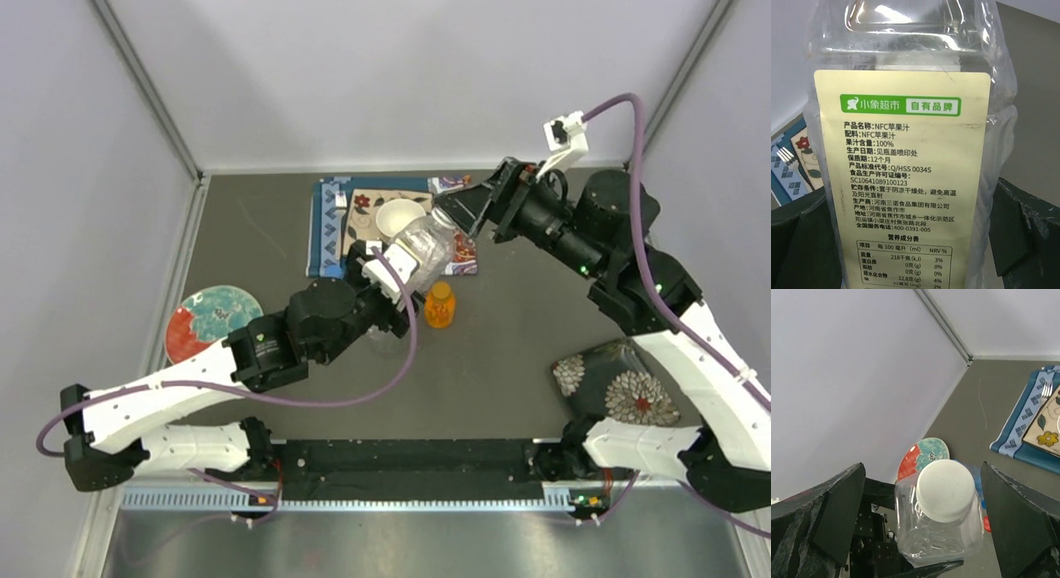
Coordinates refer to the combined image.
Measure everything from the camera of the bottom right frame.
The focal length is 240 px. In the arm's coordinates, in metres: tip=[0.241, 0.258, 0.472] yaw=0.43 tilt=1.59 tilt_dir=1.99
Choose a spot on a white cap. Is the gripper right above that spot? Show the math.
White cap: at (946, 489)
Spot straight below the gripper: (943, 483)
Gap right in the image ≈ 0.001 m
Gap up in the image ≈ -0.004 m
Image right, in the arm's axes = (cos(yaw), sin(yaw)) = (cos(0.43), sin(0.43)) = (0.909, 0.417)
Image up, in the arm's axes = (-sin(yaw), cos(yaw)) = (-0.417, 0.909)
Move = gap right * image right + gap up * image up = 0.001 * (0.909, 0.417) + (-0.004) * (-0.417, 0.909) = (0.003, -0.003) m
Target = tip + move = (0.241, 0.258) + (0.003, -0.003) = (0.244, 0.255) m
Distance to move = sqrt(0.003^2 + (-0.003)^2) = 0.004 m
Lined up (within 0.02 m)? 0.004 < 0.02, so yes
